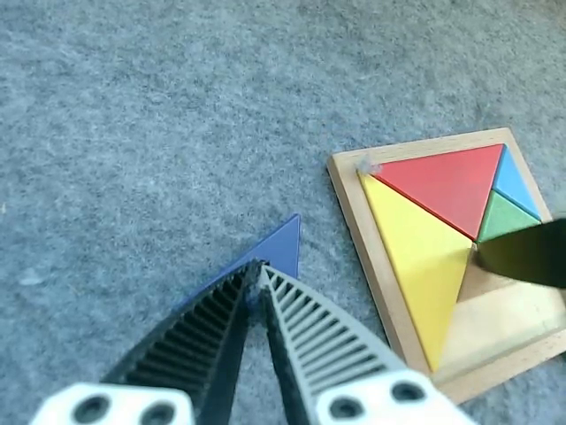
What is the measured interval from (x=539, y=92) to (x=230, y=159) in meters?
0.217

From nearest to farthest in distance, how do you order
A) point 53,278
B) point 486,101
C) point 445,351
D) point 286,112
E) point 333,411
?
point 333,411, point 53,278, point 445,351, point 286,112, point 486,101

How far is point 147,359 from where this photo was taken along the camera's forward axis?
0.288 ft

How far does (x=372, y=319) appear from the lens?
0.174 metres

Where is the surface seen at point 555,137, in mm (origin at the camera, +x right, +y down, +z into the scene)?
(172, -47, 252)

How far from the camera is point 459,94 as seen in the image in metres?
0.239

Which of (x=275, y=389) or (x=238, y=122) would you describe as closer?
(x=275, y=389)

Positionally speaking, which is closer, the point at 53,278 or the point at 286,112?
the point at 53,278

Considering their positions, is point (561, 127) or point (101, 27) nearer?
point (101, 27)

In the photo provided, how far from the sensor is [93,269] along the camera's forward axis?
5.81 inches

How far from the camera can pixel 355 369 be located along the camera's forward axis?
8.4 centimetres

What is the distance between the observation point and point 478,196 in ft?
0.652

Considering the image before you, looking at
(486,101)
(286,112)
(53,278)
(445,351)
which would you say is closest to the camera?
(53,278)

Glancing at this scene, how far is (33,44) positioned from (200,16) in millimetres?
77

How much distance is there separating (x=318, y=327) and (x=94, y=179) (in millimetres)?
111

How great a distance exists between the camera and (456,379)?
0.168 m

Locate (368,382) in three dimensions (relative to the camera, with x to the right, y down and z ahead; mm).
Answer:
(16, 33, 77)

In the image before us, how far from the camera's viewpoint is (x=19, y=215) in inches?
5.75

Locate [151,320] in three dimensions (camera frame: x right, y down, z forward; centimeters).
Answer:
(-4.8, 4.0, 14.8)

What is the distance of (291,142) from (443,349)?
4.51 inches

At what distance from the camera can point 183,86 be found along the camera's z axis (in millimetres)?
185

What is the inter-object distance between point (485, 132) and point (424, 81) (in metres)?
0.046

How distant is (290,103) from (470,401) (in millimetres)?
159
